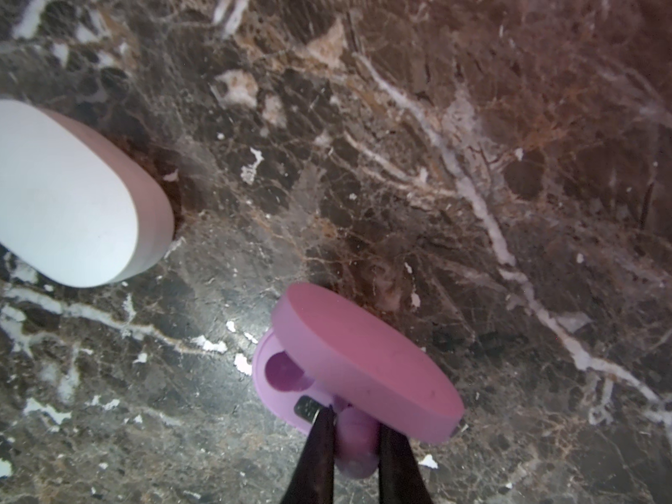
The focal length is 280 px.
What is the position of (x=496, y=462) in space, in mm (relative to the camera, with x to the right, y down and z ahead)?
(72, 88, 119)

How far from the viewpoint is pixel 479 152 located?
0.10 m

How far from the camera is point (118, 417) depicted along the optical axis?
12.7 centimetres

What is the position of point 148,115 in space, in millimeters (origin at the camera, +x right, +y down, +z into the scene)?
(-69, -47, 111)

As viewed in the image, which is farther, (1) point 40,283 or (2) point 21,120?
(1) point 40,283

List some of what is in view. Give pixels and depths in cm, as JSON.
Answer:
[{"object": "tiny glossy lilac earbud", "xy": [357, 450], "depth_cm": 7.6}, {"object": "lilac case", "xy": [363, 362], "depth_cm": 6.4}]

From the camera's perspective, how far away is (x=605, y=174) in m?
0.10

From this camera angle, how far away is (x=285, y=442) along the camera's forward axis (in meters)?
0.12

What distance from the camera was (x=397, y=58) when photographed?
0.337ft

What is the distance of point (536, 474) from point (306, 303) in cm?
13.6

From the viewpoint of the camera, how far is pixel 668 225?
0.10m

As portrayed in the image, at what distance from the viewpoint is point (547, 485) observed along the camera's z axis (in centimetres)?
11.9

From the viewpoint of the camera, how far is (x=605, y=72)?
0.324 feet

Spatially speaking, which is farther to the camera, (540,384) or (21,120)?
(540,384)

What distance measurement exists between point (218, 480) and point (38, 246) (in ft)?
0.37

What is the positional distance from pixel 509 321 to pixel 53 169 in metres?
0.16

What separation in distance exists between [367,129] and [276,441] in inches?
5.04
